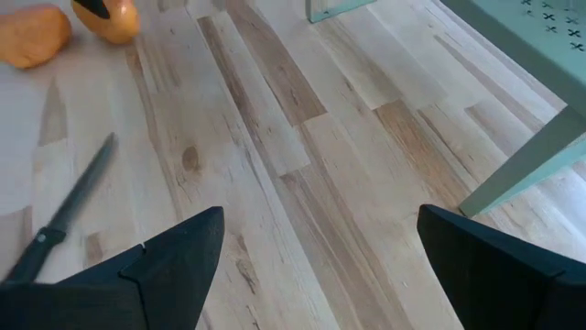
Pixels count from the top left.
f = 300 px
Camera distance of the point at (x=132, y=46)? 39.4 centimeters
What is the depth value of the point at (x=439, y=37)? 38.0 centimeters
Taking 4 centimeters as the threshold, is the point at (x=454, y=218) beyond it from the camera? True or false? True
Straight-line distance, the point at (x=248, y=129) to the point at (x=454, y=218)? 25.8 centimeters
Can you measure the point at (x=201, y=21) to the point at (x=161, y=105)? 15.3 centimeters
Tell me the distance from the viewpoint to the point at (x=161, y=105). 34.2 centimeters
